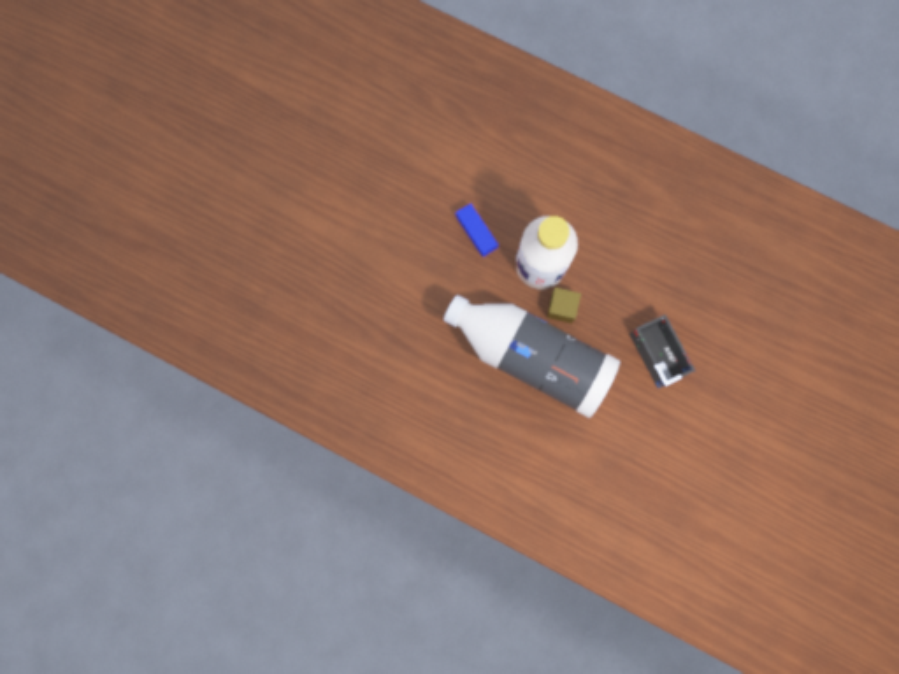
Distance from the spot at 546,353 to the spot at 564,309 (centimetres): 7
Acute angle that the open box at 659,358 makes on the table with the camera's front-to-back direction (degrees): 25
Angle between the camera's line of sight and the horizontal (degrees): 80
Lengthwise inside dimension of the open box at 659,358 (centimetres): 6
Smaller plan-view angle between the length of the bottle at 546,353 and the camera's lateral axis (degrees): 29
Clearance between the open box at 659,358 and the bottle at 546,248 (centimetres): 9
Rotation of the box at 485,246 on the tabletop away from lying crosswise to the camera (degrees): 58
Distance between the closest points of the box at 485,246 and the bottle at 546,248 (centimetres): 2
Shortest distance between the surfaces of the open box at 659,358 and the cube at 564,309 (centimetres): 6
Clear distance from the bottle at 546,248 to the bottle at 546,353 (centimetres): 4
